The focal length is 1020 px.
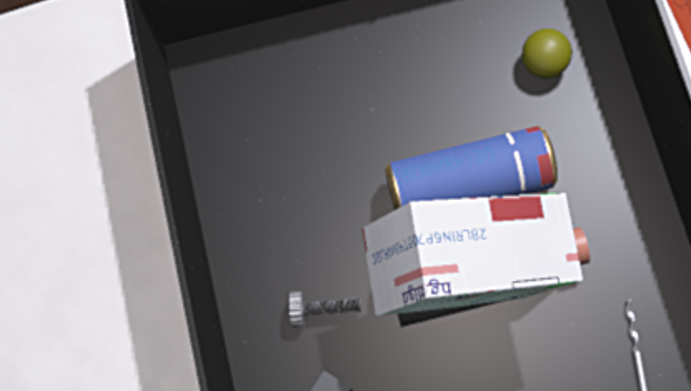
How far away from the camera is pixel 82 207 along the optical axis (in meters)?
0.880

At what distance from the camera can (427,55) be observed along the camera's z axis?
0.893 meters

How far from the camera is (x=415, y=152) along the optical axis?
2.846 feet

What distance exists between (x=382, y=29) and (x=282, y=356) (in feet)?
0.990

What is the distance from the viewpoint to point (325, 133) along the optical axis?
0.879 meters

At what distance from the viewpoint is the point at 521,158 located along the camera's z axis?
0.803 m

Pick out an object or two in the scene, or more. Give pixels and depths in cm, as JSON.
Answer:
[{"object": "ball", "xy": [546, 54], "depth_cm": 84.1}, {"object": "can", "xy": [477, 170], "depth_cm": 80.3}, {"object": "bolt", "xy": [318, 308], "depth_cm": 81.6}]

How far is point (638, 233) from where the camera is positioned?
83.1cm

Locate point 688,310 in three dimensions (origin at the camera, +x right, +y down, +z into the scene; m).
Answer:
(0.278, 0.093, 0.810)

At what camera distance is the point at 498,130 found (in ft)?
2.845

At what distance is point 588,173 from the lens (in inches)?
33.45

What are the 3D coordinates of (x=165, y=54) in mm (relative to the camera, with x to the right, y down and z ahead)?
(-159, -126, 911)
